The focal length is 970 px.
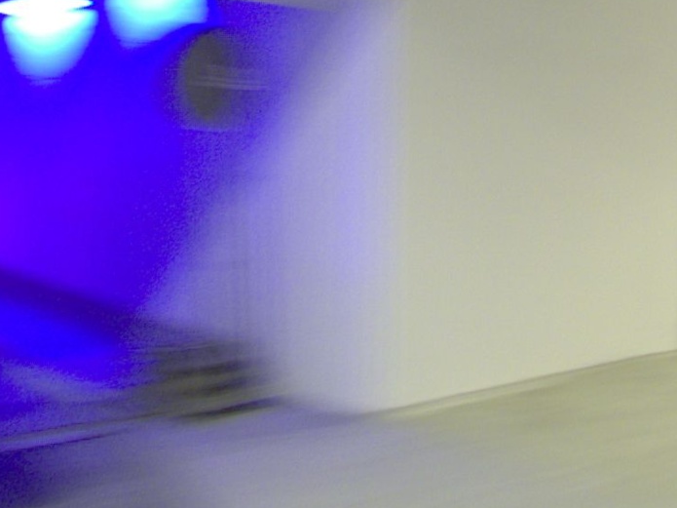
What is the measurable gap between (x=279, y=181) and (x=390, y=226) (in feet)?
3.54

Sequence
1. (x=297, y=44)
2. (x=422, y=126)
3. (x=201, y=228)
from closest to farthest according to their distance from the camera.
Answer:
1. (x=422, y=126)
2. (x=297, y=44)
3. (x=201, y=228)

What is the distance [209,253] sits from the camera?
22.8 ft

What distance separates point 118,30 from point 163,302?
2.22 m

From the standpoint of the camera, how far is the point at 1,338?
8.52 m

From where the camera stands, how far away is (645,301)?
6622 millimetres

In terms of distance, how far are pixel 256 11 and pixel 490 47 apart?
1596 millimetres

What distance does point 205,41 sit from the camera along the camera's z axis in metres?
5.74

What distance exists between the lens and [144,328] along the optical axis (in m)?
7.90

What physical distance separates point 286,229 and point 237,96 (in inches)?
33.5

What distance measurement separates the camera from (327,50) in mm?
5710

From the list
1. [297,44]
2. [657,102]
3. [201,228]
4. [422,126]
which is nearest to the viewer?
[422,126]

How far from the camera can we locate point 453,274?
5671 mm

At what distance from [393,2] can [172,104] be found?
138 cm

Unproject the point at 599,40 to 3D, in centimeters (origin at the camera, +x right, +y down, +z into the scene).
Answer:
(173, -136, 620)

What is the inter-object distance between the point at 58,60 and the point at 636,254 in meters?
5.55

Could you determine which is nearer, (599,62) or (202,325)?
(599,62)

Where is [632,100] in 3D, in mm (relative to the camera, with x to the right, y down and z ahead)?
(2027, -1008, 6435)

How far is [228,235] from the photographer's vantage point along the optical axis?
22.2 feet

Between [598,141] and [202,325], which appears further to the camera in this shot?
[202,325]

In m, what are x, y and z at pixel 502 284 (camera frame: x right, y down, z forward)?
(1.00, 0.18, 5.86)

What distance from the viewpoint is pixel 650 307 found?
21.8 ft

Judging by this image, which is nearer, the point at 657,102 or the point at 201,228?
the point at 657,102
